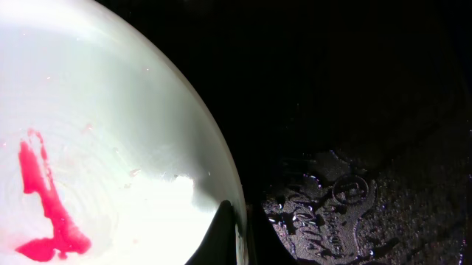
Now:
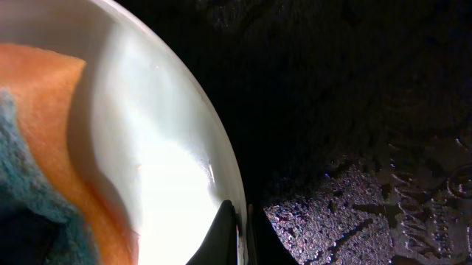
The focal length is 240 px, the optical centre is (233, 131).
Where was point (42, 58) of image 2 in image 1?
out of view
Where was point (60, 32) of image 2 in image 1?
out of view
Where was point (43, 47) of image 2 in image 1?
out of view
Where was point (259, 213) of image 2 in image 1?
on the gripper
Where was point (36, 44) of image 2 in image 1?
out of view
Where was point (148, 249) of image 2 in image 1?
out of view
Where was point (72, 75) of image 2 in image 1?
out of view
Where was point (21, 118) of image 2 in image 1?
out of view
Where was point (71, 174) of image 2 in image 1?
out of view
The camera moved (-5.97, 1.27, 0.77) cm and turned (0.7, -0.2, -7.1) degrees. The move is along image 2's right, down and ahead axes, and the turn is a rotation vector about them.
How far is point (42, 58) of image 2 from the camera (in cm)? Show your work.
In image 1: out of view, so can't triangulate
Depth by eye ~ 10.8 cm
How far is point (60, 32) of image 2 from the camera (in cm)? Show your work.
In image 1: out of view, so can't triangulate
Depth by eye ~ 10.4 cm
